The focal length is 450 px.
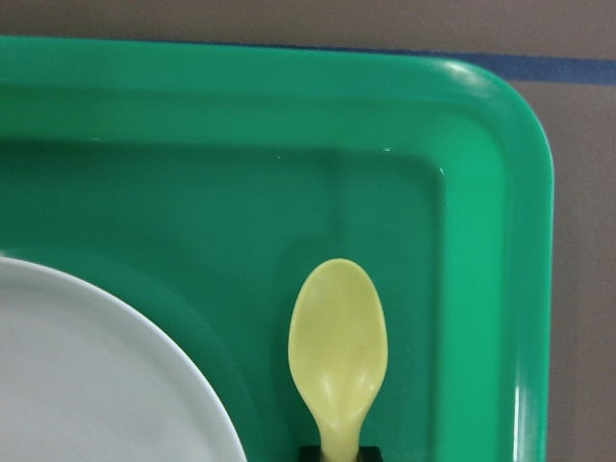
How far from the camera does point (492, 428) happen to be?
5.72 inches

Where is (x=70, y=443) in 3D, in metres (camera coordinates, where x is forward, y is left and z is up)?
(0.152, 0.081, -0.071)

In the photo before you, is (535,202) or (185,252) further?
(185,252)

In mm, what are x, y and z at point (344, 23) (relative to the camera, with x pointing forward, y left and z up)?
(164, -13, 77)

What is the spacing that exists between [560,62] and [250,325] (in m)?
0.153

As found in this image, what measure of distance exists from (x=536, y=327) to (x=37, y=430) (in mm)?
168

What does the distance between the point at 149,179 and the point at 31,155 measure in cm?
4.2

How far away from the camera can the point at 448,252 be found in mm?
163

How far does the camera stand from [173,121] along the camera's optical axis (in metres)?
0.147

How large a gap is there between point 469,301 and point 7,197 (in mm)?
165

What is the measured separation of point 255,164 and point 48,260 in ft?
0.263

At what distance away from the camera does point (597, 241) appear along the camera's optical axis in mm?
170

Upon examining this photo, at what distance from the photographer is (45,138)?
156 millimetres

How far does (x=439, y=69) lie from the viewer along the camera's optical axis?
13.6cm

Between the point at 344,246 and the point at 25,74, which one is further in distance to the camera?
the point at 344,246

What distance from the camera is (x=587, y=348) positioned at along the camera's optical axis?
170 mm

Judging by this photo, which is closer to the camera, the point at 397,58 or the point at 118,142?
the point at 397,58

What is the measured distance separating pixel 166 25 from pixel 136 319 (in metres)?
0.103

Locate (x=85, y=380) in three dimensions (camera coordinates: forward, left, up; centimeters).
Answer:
(15.2, 7.6, -5.0)

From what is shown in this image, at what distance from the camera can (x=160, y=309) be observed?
0.159 metres

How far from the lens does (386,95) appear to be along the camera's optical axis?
13.5cm
